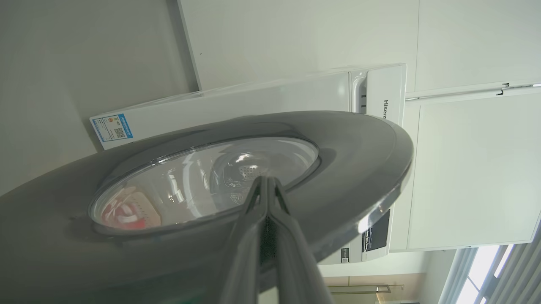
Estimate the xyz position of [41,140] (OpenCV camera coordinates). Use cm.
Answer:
(-54.5, -2.0, 46.5)

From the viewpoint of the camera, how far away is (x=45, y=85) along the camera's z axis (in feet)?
1.61

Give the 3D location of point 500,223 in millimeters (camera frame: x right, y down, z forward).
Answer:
(760, 247, 645)

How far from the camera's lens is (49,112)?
48.9cm

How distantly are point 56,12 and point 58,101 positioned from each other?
0.27 metres

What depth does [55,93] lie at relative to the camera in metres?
0.51

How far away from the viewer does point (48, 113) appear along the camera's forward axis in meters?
0.49

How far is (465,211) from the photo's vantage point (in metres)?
0.65

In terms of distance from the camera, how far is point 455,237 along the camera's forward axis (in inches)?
26.16

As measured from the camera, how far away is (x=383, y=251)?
564 millimetres

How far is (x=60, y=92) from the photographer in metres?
0.52

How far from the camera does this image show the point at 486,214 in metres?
0.64

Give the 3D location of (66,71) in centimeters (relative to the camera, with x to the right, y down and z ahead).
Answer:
(-56.0, -21.3, 54.1)
